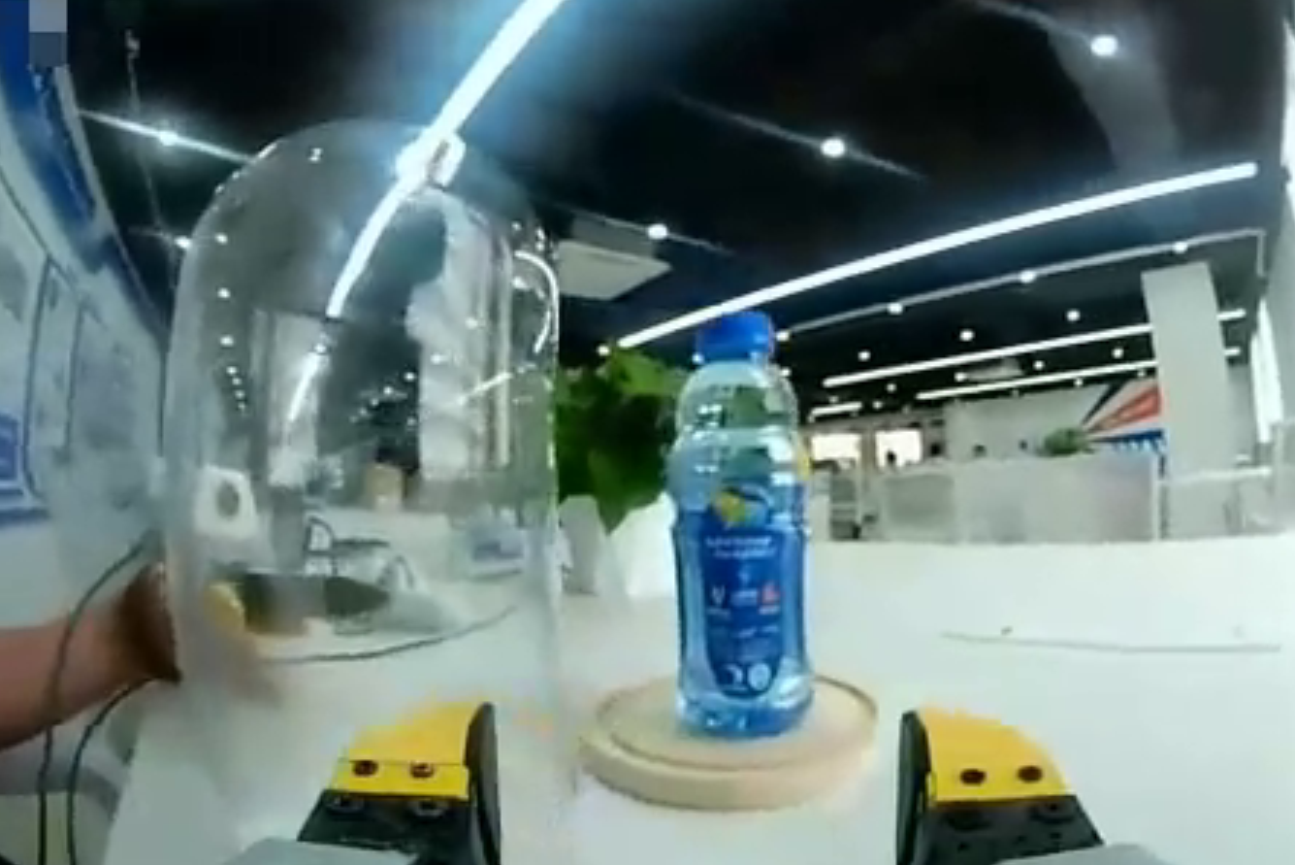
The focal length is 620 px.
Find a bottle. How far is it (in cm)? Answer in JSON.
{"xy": [737, 473], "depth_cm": 27.5}
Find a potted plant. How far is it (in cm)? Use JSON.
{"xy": [612, 412], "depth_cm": 70.2}
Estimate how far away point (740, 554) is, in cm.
27.1
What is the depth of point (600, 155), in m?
3.315
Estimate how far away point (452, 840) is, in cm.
6.2
